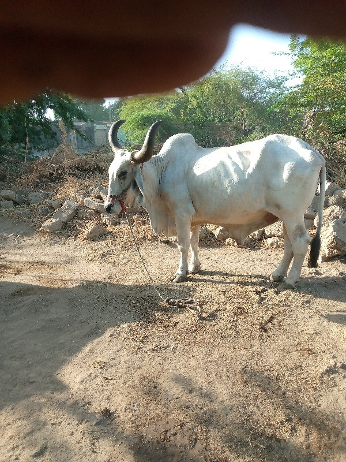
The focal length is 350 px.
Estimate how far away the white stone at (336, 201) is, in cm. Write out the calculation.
Edge pixels: (326, 201), (344, 200)
Real size ≈ 32.4 cm
Size in pixels = √((344 − 326)² + (201 − 200)²) = 18 px
Depth = focal length × real size / size in pixels = 350 × 32.4 / 18 = 630.0 cm
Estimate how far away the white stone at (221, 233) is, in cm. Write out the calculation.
Edge pixels: (217, 227), (225, 239)
Real size ≈ 25.9 cm
Size in pixels = √((225 − 217)² + (239 − 227)²) = 14 px
Depth = focal length × real size / size in pixels = 350 × 25.9 / 14 = 647.5 cm
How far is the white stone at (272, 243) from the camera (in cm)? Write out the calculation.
Edge pixels: (262, 242), (283, 242)
Real size ≈ 34.2 cm
Size in pixels = 283 − 262 = 21 px
Depth = focal length × real size / size in pixels = 350 × 34.2 / 21 = 570.0 cm
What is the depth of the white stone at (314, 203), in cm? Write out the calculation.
Edge pixels: (318, 196), (312, 210)
Real size ≈ 26.2 cm
Size in pixels = √((318 − 312)² + (210 − 196)²) = 15 px
Depth = focal length × real size / size in pixels = 350 × 26.2 / 15 = 611.3 cm
